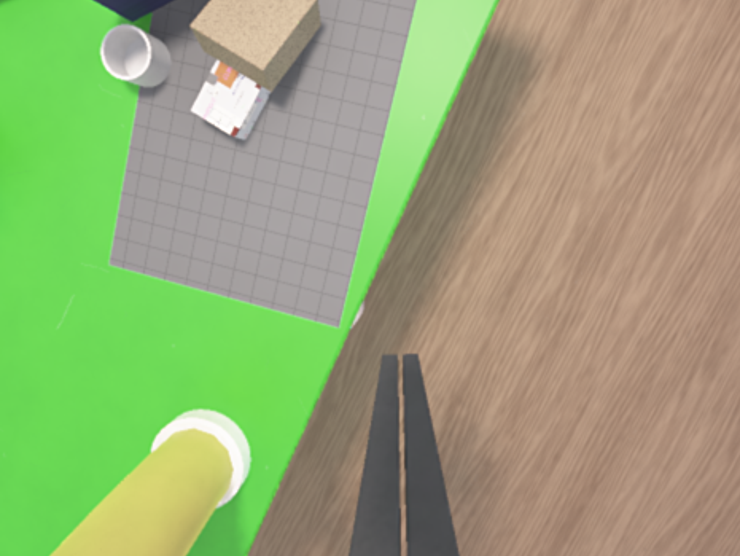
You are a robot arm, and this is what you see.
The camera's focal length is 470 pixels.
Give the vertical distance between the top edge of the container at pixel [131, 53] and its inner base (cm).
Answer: 2.6 centimeters.
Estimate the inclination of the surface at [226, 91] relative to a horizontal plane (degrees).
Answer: 0°.
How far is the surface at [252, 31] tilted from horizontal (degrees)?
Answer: 19°.
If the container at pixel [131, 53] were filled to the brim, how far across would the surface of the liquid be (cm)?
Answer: 4.0 centimeters.
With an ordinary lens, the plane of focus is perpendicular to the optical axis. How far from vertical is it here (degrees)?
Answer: 76°.
